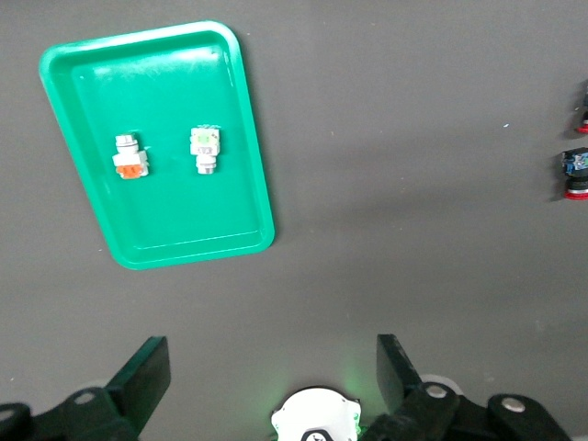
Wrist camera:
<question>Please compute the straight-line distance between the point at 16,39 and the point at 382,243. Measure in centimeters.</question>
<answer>60.3cm</answer>
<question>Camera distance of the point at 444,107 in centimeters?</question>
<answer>51.7cm</answer>
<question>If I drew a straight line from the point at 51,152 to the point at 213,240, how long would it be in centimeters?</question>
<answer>27.4cm</answer>
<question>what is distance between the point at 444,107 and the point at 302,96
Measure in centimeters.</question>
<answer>20.7cm</answer>
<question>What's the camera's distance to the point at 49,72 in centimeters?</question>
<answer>46.4cm</answer>
